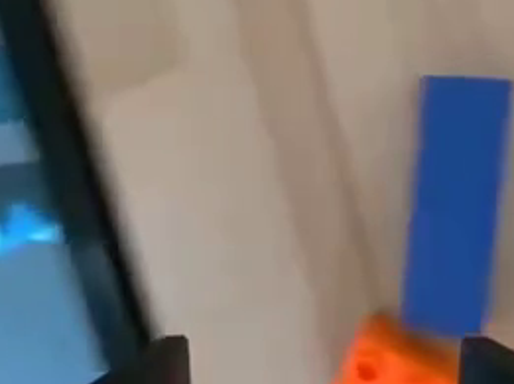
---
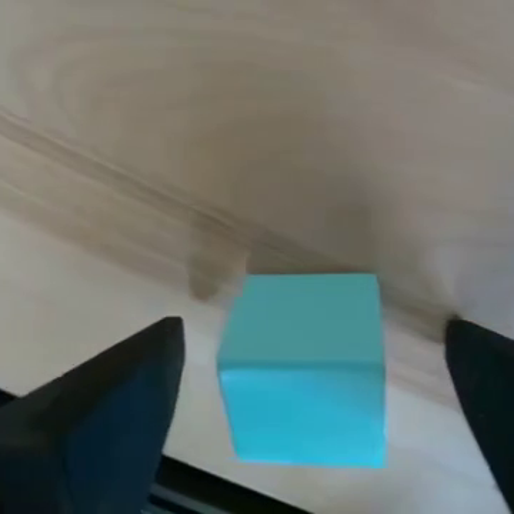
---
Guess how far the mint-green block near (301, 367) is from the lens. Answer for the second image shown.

Looks like 3.2 in.

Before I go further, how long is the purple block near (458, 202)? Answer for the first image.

I'd say 2.8 in.

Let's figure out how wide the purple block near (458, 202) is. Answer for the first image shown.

The purple block near (458, 202): about 0.9 in.

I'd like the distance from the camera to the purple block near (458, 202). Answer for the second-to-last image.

About 6.9 in from the camera.

